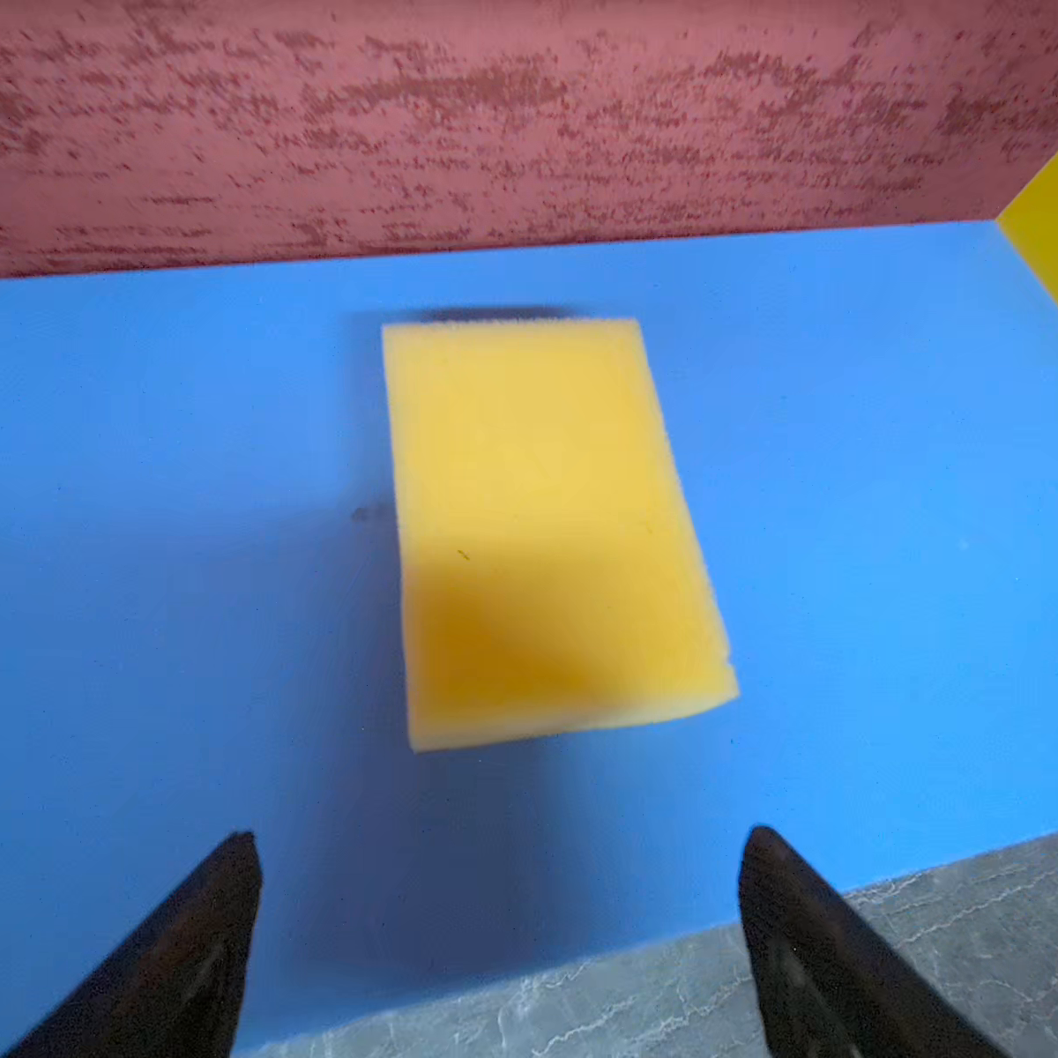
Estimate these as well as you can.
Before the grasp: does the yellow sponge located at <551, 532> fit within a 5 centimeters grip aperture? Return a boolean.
false
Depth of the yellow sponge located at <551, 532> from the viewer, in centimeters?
14.1
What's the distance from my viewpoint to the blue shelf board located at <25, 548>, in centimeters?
15.3
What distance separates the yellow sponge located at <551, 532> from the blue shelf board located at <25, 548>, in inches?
5.3
